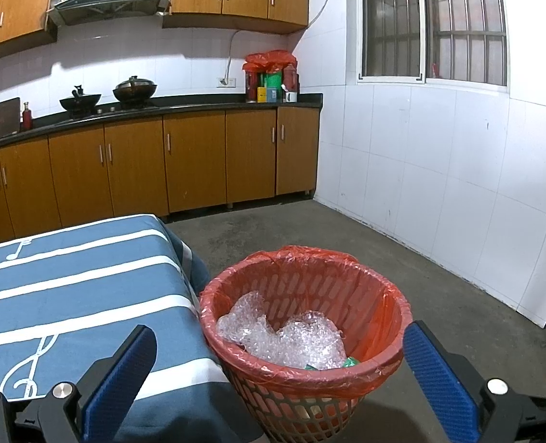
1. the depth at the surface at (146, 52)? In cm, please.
193.3 centimeters.
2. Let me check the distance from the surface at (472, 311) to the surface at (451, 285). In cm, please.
22.6 centimeters.
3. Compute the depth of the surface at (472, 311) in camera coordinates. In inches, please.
41.7 inches.
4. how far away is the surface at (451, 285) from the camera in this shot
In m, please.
1.271 meters.
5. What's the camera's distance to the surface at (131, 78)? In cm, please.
163.0 centimeters.
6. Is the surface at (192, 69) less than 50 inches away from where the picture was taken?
No.
